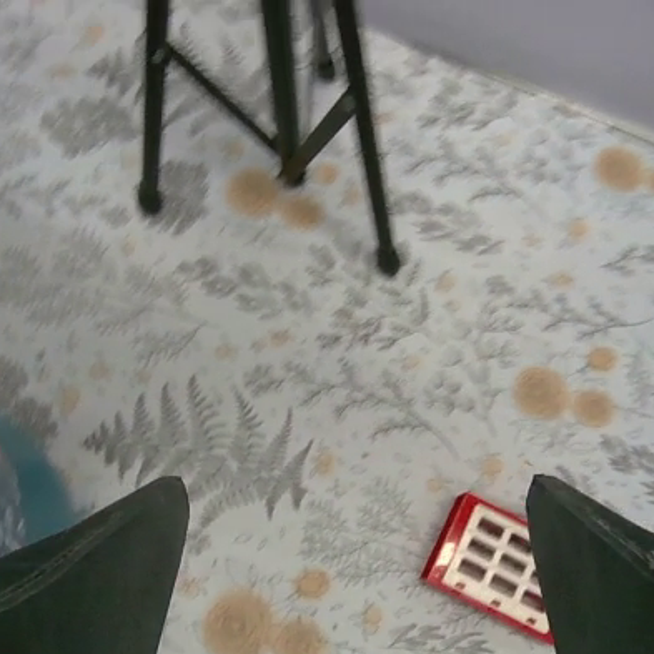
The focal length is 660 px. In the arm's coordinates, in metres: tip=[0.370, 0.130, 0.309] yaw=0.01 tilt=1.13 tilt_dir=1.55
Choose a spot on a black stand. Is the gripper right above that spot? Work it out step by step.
Black stand: at (297, 150)
Going straight down, the gripper lands at: (338, 549)
Error right in the image ≈ -0.031 m
Error up in the image ≈ 0.259 m
Image right, in the arm's axes = (cos(yaw), sin(yaw)) = (cos(0.01), sin(0.01)) = (1.000, 0.010)
Image up, in the arm's axes = (-sin(yaw), cos(yaw)) = (-0.010, 1.000)
Move = error right × image right + error up × image up = -0.031 × (1.000, 0.010) + 0.259 × (-0.010, 1.000) = (-0.034, 0.259) m
Goal = tip + move = (0.370, 0.130) + (-0.034, 0.259) = (0.336, 0.389) m
Length of the move = √((-0.034)² + 0.259²) = 0.261 m
Lined up (within 0.02 m)? 0.261 ≥ 0.02, so no
